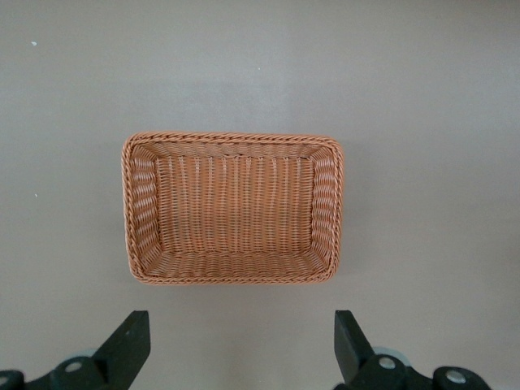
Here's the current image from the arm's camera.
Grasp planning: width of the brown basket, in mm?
240 mm
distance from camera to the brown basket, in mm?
554 mm
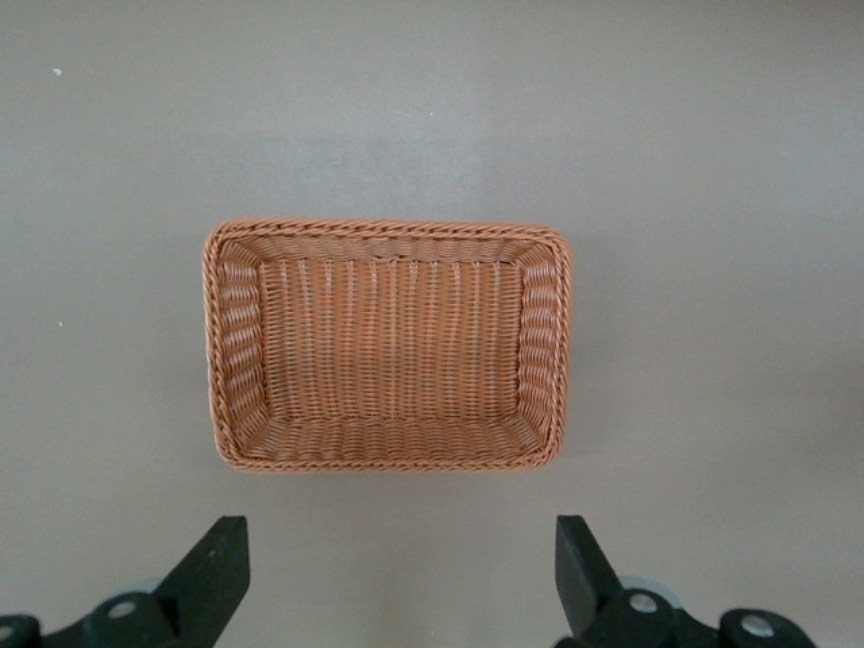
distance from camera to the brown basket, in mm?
554 mm
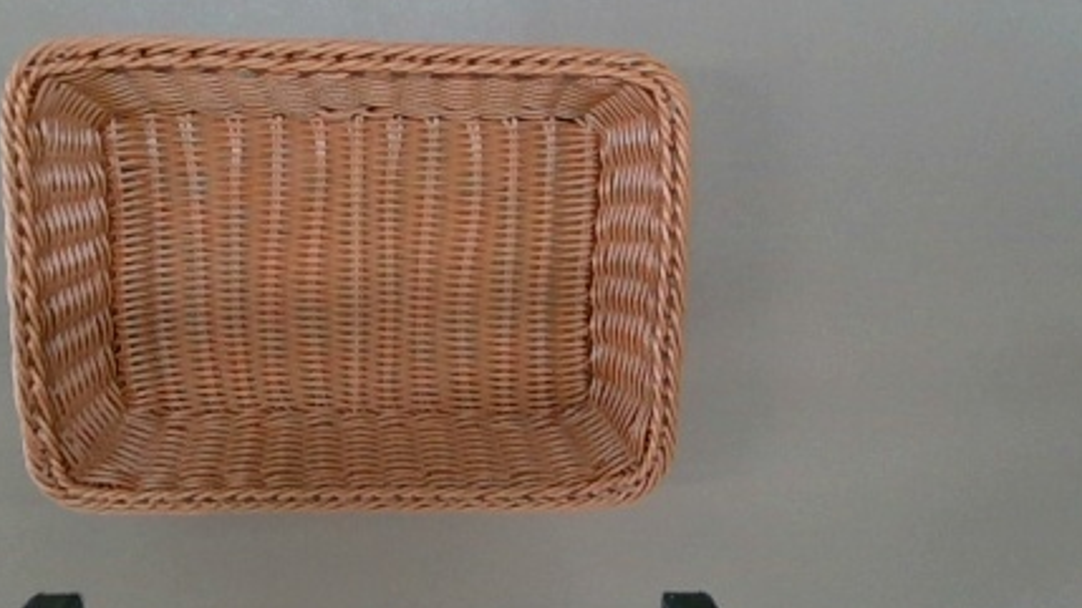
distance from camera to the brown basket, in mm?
554 mm
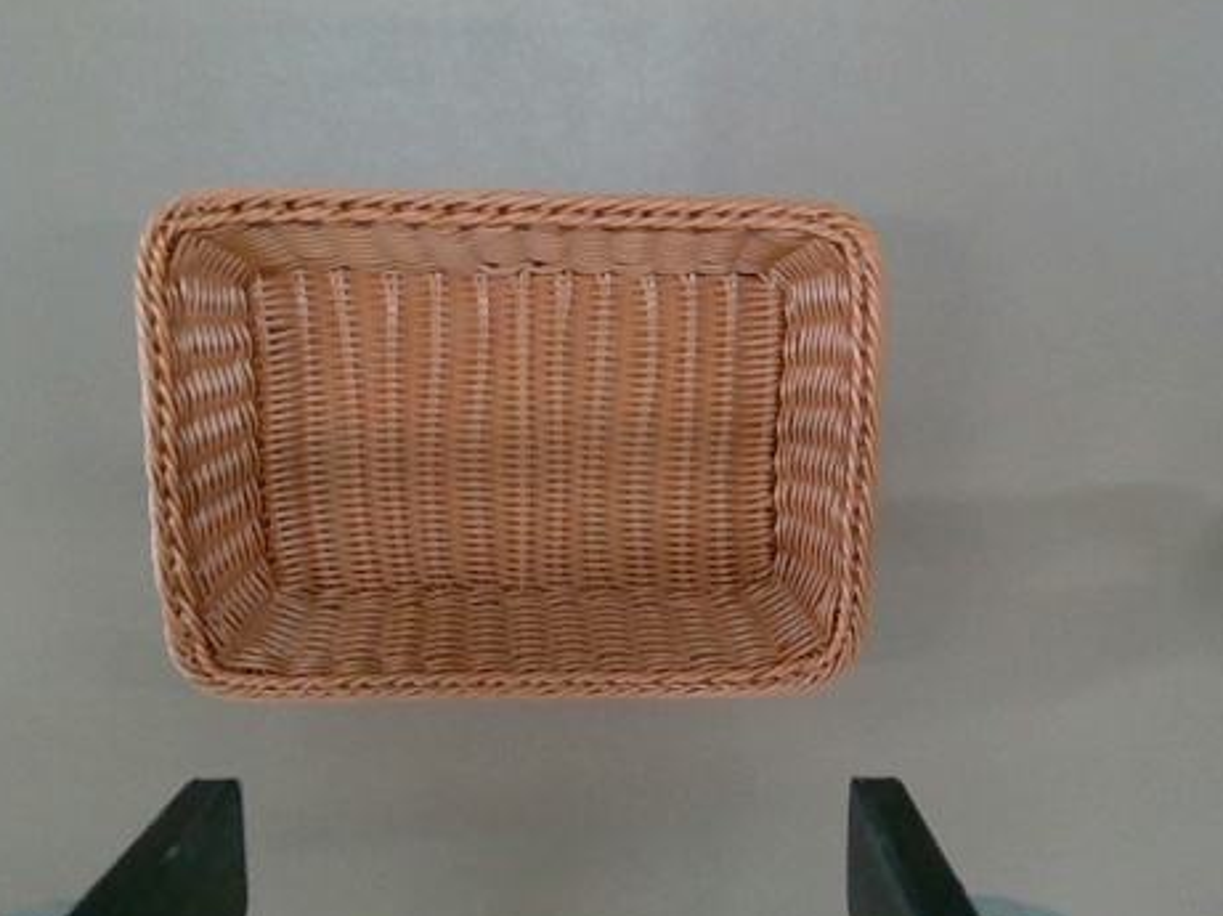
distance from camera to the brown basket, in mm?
542 mm
